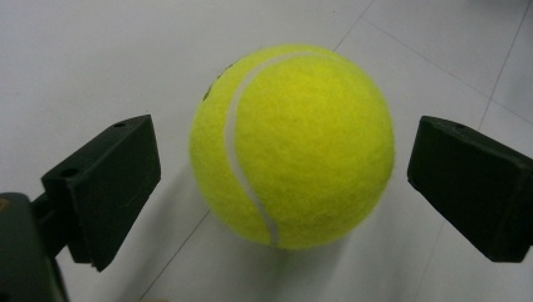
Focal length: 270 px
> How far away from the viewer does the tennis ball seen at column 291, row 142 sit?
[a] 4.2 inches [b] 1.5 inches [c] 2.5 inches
[c]
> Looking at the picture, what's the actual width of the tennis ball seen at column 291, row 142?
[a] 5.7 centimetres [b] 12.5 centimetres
[a]
